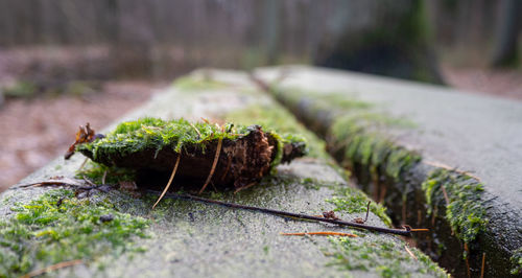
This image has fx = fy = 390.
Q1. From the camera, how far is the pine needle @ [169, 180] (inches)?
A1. 7.2 inches

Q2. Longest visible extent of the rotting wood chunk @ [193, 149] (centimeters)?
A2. 10.8 centimeters

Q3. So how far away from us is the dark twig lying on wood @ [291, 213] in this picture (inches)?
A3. 6.7 inches

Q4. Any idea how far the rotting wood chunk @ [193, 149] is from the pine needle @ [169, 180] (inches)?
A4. 0.7 inches

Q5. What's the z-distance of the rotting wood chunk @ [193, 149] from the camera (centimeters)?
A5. 18.0 centimeters

